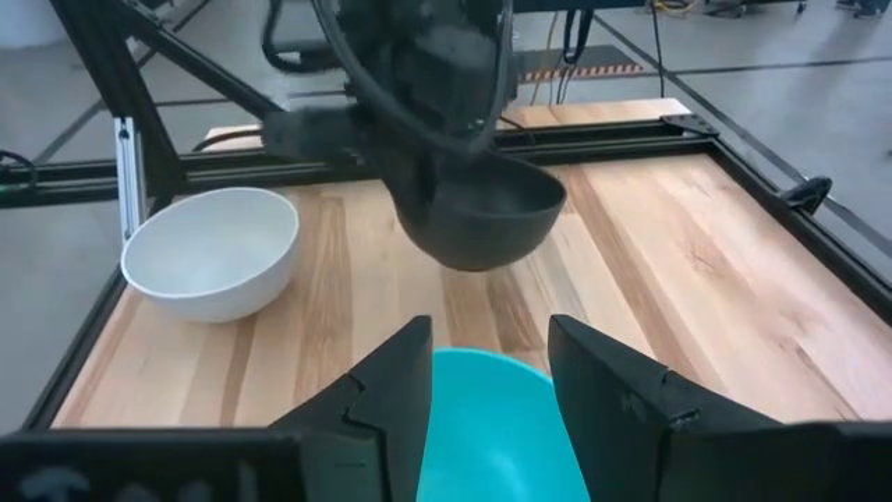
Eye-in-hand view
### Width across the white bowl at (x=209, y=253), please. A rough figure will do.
It measures about 15 centimetres.

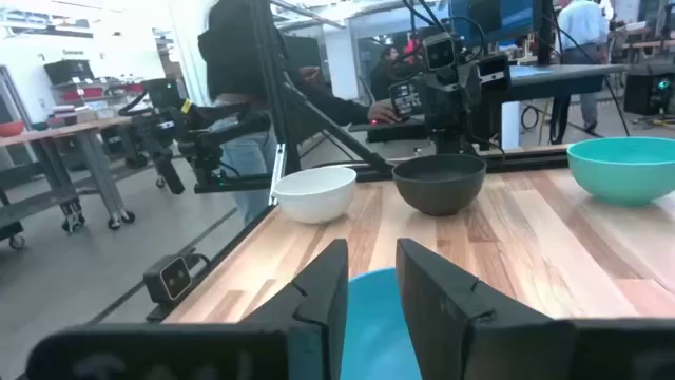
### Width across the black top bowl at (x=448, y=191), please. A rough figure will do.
It measures about 13 centimetres.

